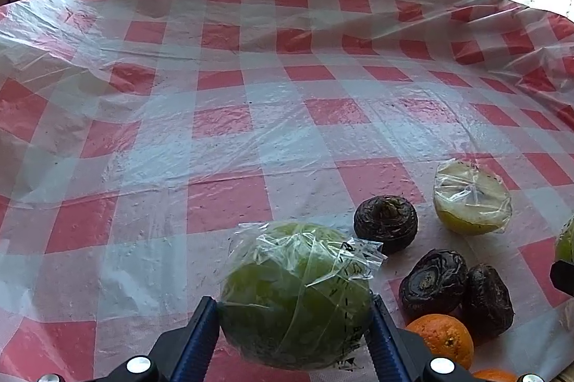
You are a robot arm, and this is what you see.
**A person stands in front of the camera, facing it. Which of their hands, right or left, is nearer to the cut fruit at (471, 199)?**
left

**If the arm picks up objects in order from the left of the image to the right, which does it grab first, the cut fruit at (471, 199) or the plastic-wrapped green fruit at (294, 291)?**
the plastic-wrapped green fruit

